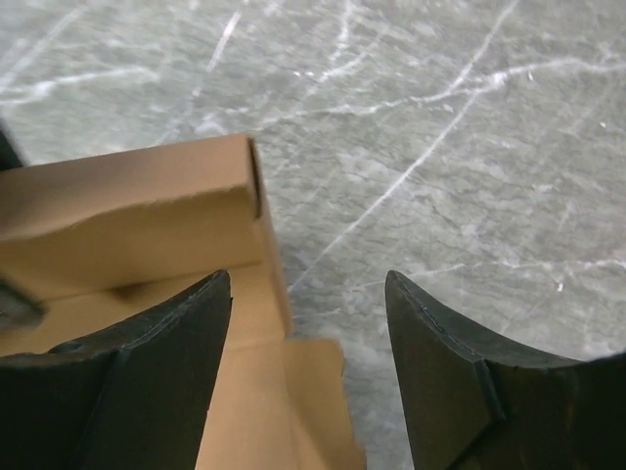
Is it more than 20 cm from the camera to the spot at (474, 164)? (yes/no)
Yes
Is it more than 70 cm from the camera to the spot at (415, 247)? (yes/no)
No
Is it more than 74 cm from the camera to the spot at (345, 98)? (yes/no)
No
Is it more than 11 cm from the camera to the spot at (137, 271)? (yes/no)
Yes
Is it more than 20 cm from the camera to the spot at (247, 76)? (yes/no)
Yes
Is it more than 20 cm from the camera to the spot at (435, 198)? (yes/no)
Yes
